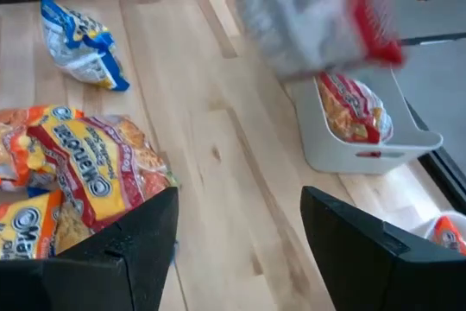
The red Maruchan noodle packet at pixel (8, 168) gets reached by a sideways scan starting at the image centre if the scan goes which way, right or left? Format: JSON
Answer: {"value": "left"}
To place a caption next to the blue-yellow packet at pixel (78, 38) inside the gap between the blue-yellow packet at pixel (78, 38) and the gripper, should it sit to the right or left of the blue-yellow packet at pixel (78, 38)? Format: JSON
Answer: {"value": "right"}
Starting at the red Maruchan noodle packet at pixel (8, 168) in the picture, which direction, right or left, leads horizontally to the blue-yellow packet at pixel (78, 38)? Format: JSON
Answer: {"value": "right"}
